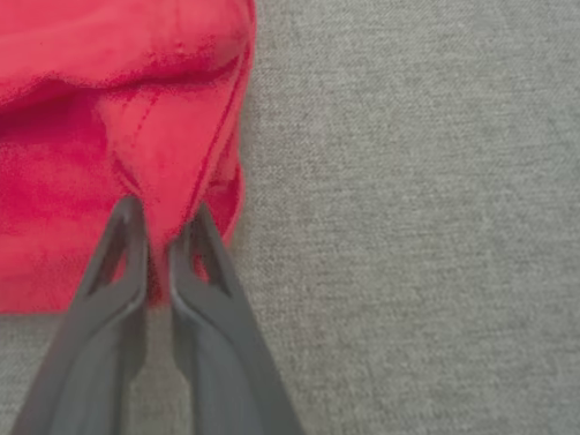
quick q: pixel [439, 21] under 7.3 cm from the cam? Write 1 for yes and 0 for no. Answer: 0
Which is further into the scene, pixel [456, 47] or pixel [490, 373]? Answer: Pixel [456, 47]
Estimate the distance between the camera and pixel [543, 128]. Answer: Around 14.7 cm
Would you say pixel [417, 339] lies more than 30 cm from where the camera is? Write 1 for yes and 0 for no. Answer: 0
How far is pixel [439, 21] located from pixel [417, 339]? Answer: Around 9.3 cm
What's the camera depth reading for pixel [34, 0]? Answer: Around 15.2 cm
Q: distance between pixel [34, 0] and pixel [361, 70]? Answer: Around 9.6 cm
